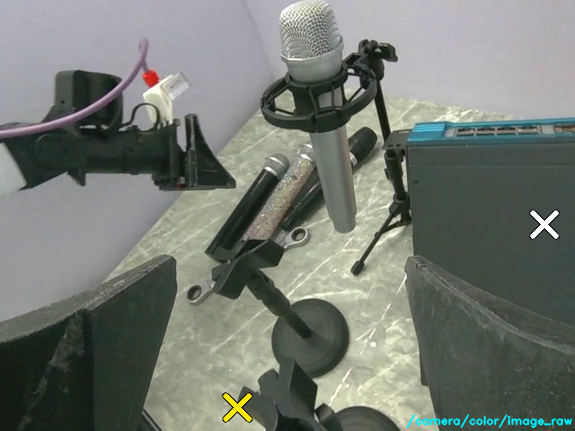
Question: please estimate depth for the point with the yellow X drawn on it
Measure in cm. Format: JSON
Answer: {"answer_cm": 53}

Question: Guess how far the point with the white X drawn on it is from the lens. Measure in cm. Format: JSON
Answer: {"answer_cm": 28}

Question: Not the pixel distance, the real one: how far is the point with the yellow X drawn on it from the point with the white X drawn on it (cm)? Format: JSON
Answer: {"answer_cm": 44}

